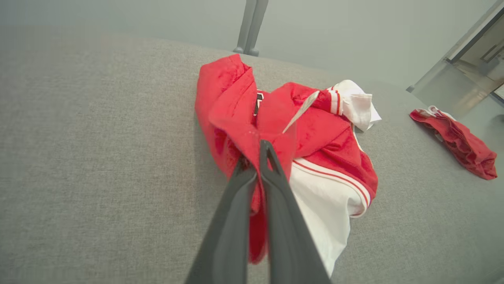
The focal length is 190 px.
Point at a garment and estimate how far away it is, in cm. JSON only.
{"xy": [315, 133], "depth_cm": 26.0}
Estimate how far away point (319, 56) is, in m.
0.815
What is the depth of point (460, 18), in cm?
76.5
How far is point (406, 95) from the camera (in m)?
0.555
